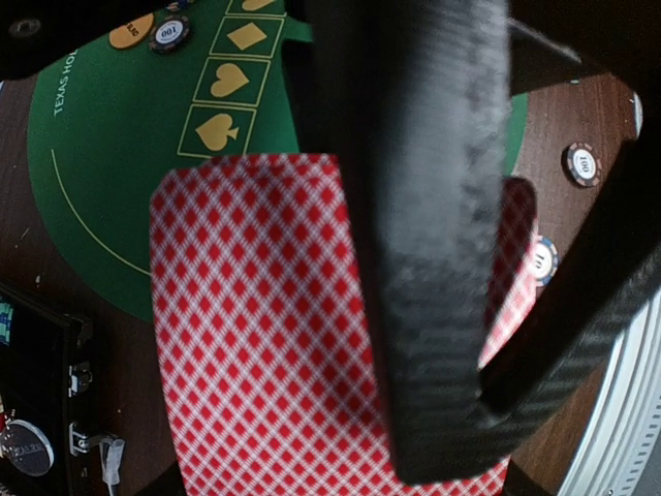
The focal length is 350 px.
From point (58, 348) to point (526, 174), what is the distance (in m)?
0.385

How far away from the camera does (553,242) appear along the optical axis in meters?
0.245

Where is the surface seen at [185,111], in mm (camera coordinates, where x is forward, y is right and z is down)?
(239, -122, -116)

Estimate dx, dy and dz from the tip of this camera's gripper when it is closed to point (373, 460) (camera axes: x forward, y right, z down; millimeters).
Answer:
(-39, 5, -17)

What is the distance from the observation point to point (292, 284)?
5.2 cm

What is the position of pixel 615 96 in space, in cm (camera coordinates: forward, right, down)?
(25.0, 28.0, -16.4)

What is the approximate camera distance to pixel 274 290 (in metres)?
0.052

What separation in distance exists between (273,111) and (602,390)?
0.373 m

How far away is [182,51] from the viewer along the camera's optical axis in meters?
0.241

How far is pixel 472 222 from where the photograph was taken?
2.7cm

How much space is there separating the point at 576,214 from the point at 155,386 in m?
0.374

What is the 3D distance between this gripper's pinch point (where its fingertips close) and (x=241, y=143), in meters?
0.214

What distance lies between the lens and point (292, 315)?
0.052 meters

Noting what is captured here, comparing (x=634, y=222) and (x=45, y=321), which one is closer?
(x=634, y=222)

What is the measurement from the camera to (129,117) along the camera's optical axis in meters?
0.239

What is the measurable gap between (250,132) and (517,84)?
0.204 meters

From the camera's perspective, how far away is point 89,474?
8.69 inches

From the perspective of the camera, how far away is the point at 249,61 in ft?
0.792

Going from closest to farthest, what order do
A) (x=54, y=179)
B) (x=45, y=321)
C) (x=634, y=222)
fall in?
(x=634, y=222), (x=45, y=321), (x=54, y=179)

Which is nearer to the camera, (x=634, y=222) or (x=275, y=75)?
(x=634, y=222)

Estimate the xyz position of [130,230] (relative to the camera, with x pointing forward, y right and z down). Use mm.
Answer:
(237, -162, -21)

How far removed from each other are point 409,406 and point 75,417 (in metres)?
0.297

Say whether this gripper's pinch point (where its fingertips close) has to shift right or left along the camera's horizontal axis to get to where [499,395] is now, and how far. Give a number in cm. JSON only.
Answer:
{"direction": "right", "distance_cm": 2.1}

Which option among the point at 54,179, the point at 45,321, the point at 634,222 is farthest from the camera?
the point at 54,179

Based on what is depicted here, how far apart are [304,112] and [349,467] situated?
77 millimetres

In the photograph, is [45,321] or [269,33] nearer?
[45,321]

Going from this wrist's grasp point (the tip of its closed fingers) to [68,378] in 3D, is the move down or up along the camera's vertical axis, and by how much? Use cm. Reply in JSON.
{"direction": "down", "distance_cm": 3.7}
